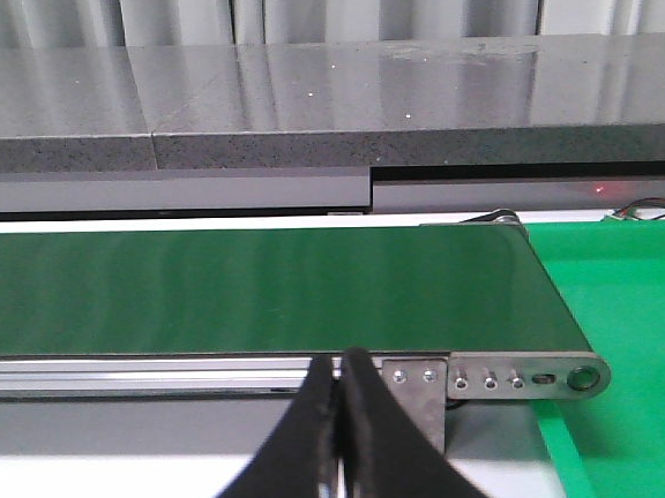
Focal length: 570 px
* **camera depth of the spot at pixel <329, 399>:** 9.3 cm
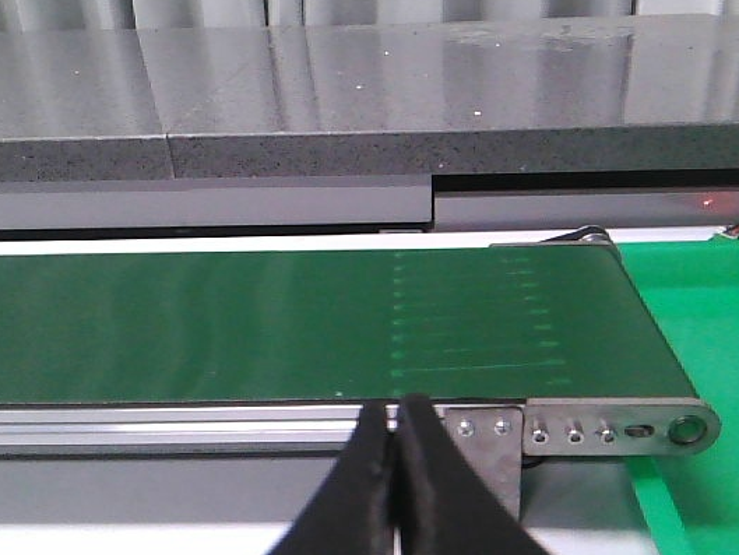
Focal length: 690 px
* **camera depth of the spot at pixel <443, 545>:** 7.2 cm
